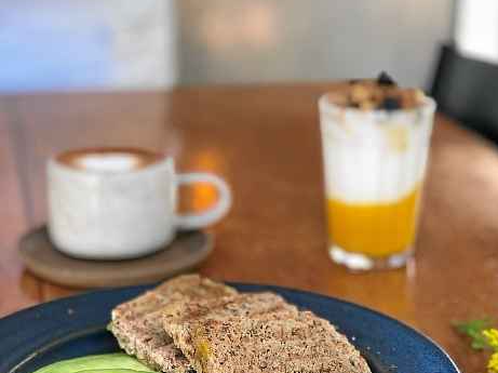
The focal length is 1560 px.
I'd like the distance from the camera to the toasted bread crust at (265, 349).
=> approx. 819 mm
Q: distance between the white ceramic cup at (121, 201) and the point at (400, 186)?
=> approx. 184 mm
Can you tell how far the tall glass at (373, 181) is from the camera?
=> approx. 1029 mm
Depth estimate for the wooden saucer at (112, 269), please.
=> approx. 1005 mm
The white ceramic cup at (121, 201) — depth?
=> approx. 1012 mm
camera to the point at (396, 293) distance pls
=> approx. 1008 mm
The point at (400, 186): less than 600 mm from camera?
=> no
